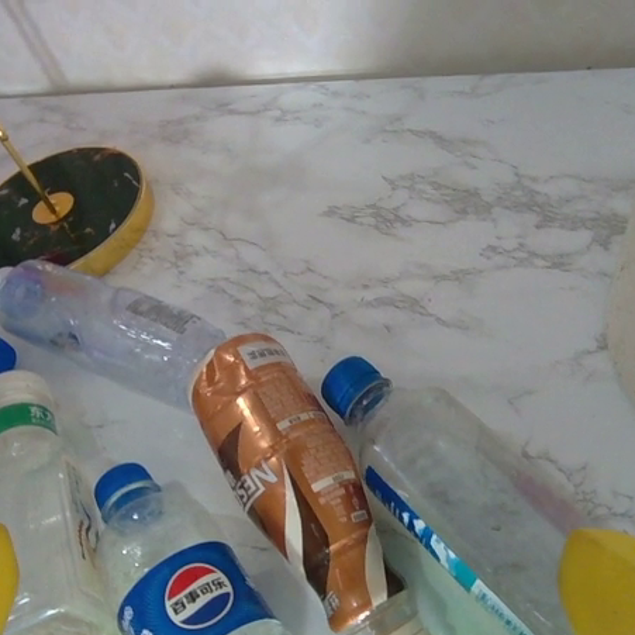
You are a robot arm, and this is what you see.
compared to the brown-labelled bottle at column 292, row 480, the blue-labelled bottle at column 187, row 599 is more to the left in this shot.
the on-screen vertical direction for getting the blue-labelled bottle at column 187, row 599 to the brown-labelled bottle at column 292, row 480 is up
